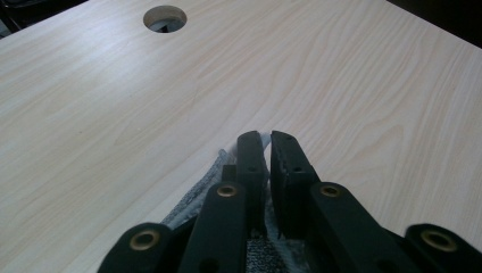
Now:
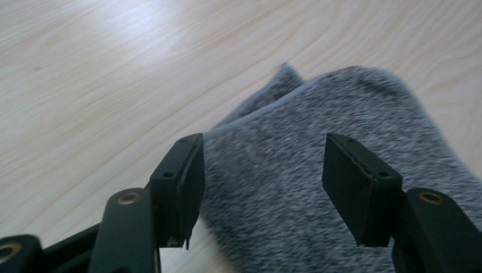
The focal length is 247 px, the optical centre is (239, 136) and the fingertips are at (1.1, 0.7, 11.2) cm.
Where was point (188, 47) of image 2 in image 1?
[132, 138]
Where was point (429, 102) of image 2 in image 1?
[354, 171]
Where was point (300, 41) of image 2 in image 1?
[238, 120]
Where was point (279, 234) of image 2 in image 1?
out of view
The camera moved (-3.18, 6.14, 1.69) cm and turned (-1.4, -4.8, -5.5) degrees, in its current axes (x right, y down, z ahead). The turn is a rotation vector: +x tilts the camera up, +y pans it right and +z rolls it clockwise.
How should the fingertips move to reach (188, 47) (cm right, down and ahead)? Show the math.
Same point in image 1: (132, 138)
Lens distortion: small
With the camera's turn undone = (132, 138) rotated by (1.4, 4.8, 5.5) degrees = (156, 123)
Parallax in y = 123 − 47 = 76 px
Pixels from centre = 123 − 136 = -13 px
Depth = (focal length × move down − pixels from centre × move ahead) / parallax = (247 × 6.14 − (-13) × 1.69) / 76 = (1516.58 − (-21.97)) / 76 = 1538.55 / 76 = 20.2 cm
Right of the camera = (x − centre x) × depth / focal length = (188 − 239) × 20.2 / 247 = -4.2 cm
Down from the camera = (y − centre y) × depth / focal length = (47 − 136) × 20.2 / 247 = -7.3 cm
Offset = (right, down, depth) − fingertips = (-4.2, -7.3, 20.2) − (1.1, 0.7, 11.2) = (-5.3, -8.0, 9.0) cm
Is that point where the fingertips would close? no
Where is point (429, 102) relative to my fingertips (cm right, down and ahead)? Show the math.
Same point in image 1: (354, 171)
Lens distortion: small
With the camera's turn undone = (354, 171) rotated by (1.4, 4.8, 5.5) degrees = (376, 179)
Parallax in y = 179 − 102 = 77 px
Pixels from centre = 179 − 136 = 43 px
Depth = (focal length × move down − pixels from centre × move ahead) / parallax = (247 × 6.14 − 43 × 1.69) / 77 = (1516.58 − 72.67) / 77 = 1443.91 / 77 = 18.8 cm
Right of the camera = (x − centre x) × depth / focal length = (429 − 239) × 18.8 / 247 = 14.5 cm
Down from the camera = (y − centre y) × depth / focal length = (102 − 136) × 18.8 / 247 = -2.6 cm
Offset = (right, down, depth) − fingertips = (14.5, -2.6, 18.8) − (1.1, 0.7, 11.2) = (13.4, -3.3, 7.6) cm
Is that point where the fingertips would close? no
